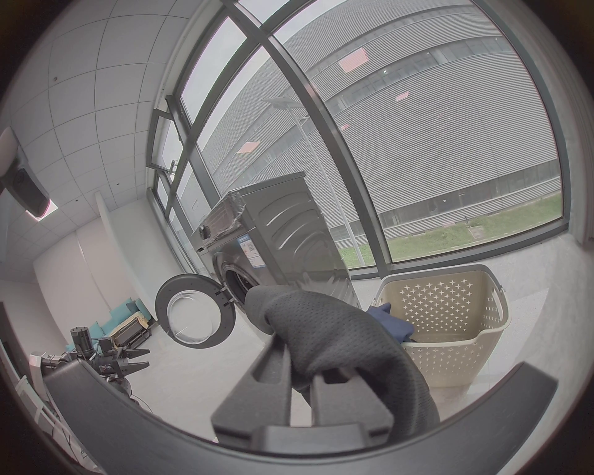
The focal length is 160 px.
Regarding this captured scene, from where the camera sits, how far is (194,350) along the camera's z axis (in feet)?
3.805

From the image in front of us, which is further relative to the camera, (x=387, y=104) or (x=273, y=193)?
(x=387, y=104)

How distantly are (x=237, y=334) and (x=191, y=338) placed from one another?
0.555m

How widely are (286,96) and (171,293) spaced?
1406 mm

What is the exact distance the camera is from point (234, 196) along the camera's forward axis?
421 mm

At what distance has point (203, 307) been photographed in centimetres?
71.8

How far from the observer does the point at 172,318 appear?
2.195 feet

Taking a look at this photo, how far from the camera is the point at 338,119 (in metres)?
0.815

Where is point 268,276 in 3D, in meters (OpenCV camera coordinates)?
(-0.090, 0.120, 0.478)

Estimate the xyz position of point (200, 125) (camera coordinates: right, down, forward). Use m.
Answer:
(-1.087, -1.248, 1.391)

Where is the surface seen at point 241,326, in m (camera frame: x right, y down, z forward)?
(-0.500, 0.792, 1.275)

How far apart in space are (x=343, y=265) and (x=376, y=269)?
1.619 ft

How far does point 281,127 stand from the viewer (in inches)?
40.06

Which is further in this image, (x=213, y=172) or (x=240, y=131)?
(x=213, y=172)

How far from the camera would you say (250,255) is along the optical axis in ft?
1.561

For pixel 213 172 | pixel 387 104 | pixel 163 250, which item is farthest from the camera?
pixel 163 250

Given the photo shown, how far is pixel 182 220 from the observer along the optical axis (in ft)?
8.559

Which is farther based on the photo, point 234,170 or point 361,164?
point 234,170

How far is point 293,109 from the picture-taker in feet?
2.988

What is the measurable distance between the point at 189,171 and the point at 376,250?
2494mm

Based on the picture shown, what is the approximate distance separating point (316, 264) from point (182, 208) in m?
3.078

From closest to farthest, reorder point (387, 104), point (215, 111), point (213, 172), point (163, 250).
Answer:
point (387, 104) < point (215, 111) < point (213, 172) < point (163, 250)

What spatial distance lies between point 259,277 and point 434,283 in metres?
0.588
